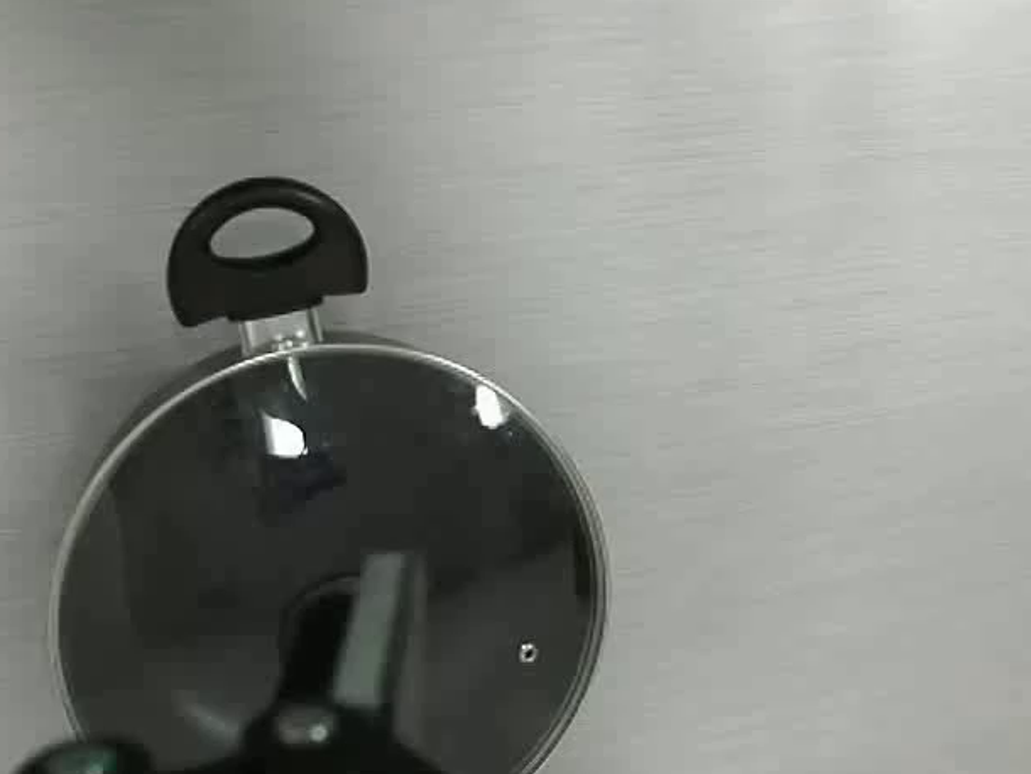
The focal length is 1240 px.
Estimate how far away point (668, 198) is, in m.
0.662
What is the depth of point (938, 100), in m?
0.688
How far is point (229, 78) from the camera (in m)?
0.595
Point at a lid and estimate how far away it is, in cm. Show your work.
Location: (338, 453)
Opposite edges: (71, 530), (601, 562)
Size in pixels = sqrt((601 - 71)^2 + (562 - 530)^2) = 531 px
Actual size: about 23.2 cm
Depth = focal length * actual size / size in pixels = 1240 * 23.2 / 531 = 54.2 cm
